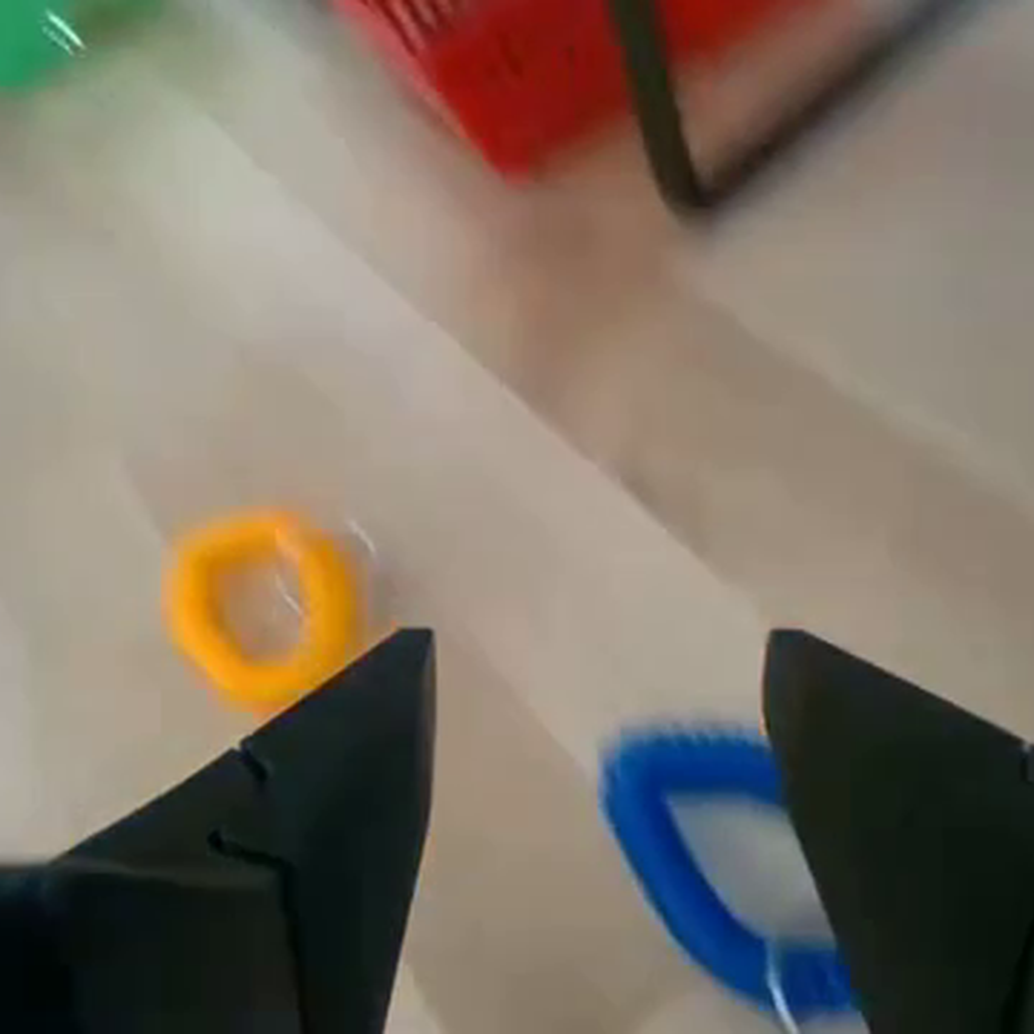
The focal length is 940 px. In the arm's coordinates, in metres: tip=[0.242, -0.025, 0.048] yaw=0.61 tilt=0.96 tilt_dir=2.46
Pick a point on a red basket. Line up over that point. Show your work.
Red basket: at (512, 61)
Spot straight below the gripper: (729, 805)
Error right in the image ≈ -0.027 m
Error up in the image ≈ 0.179 m
Image right, in the arm's axes = (cos(yaw), sin(yaw)) = (cos(0.61), sin(0.61)) = (0.820, 0.573)
Image up, in the arm's axes = (-sin(yaw), cos(yaw)) = (-0.573, 0.820)
Move = error right * image right + error up * image up = -0.027 * (0.820, 0.573) + 0.179 * (-0.573, 0.820) = (-0.125, 0.131) m
Target = tip + move = (0.242, -0.025) + (-0.125, 0.131) = (0.117, 0.106) m
Distance to move = sqrt((-0.125)^2 + 0.131^2) = 0.181 m
Lined up already (within 0.02 m)? 0.181 >= 0.02, so no
